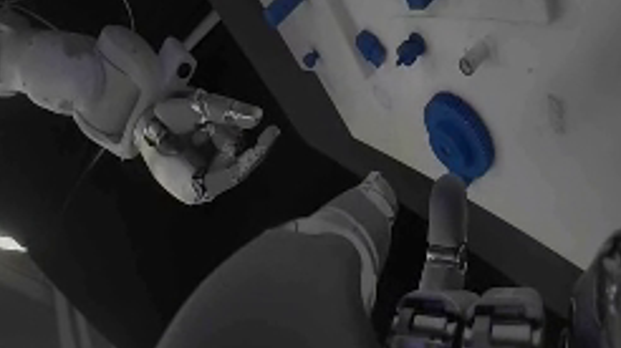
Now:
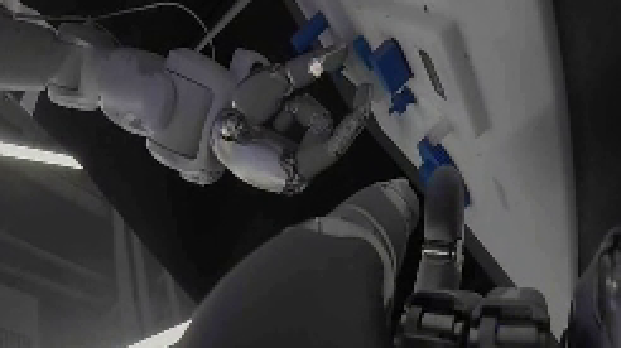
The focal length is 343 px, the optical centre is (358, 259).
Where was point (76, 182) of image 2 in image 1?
[15, 267]
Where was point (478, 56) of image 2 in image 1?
out of view
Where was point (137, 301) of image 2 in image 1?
out of view
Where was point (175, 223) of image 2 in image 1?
[121, 296]
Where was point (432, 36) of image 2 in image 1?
out of view
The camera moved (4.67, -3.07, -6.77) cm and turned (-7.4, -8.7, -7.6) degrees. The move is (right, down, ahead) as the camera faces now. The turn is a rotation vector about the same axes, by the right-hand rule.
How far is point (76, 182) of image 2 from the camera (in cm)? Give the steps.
In image 1: (15, 267)
Lens distortion: too large to triangulate
Depth ≈ 259.0 cm
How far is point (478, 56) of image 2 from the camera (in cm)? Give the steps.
In image 1: out of view, so can't triangulate
Depth ≈ 12.9 cm
